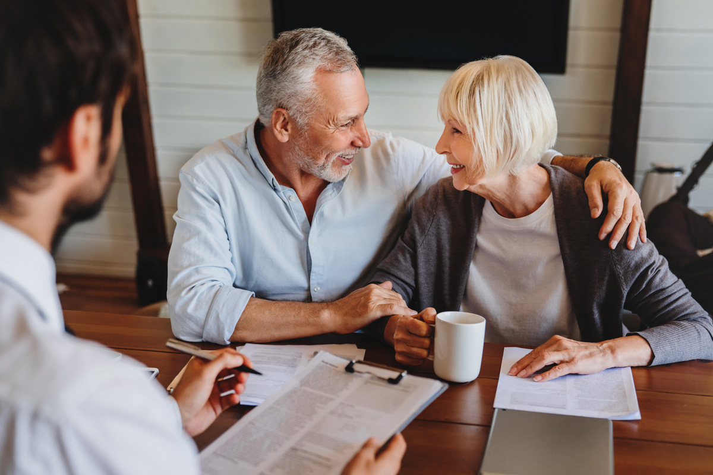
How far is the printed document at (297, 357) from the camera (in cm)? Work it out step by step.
Endpoints: (236, 349), (365, 349)
True size: about 25.4 cm
Size in pixels = 365 - 236 = 129 px
Focal length: about 550 px
Depth = focal length * true size / size in pixels = 550 * 25.4 / 129 = 108.3 cm
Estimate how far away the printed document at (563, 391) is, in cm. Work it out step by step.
Endpoints: (498, 377), (635, 390)
True size: about 23.8 cm
Size in pixels = sqrt((635 - 498)^2 + (390 - 377)^2) = 138 px
Depth = focal length * true size / size in pixels = 550 * 23.8 / 138 = 94.9 cm
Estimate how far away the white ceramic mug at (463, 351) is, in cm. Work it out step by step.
Endpoints: (459, 311), (459, 382)
True size: about 12.7 cm
Size in pixels = 382 - 311 = 71 px
Depth = focal length * true size / size in pixels = 550 * 12.7 / 71 = 98.4 cm
